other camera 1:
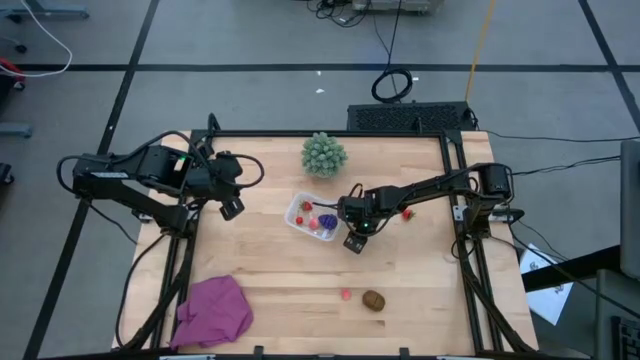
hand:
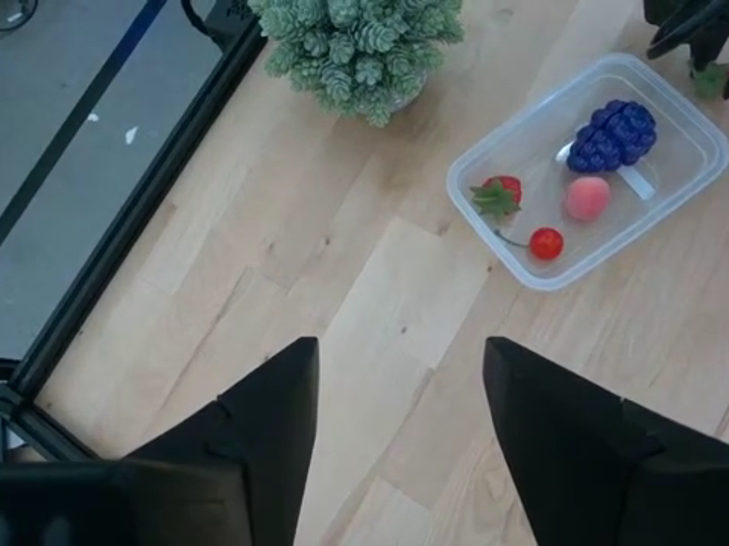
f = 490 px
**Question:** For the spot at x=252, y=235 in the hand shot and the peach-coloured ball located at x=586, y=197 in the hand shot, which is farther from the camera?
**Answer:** the spot at x=252, y=235 in the hand shot

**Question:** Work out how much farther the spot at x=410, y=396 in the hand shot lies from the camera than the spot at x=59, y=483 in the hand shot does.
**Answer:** 35.1 centimetres

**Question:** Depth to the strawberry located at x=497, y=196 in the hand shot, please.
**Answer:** 38.1 centimetres

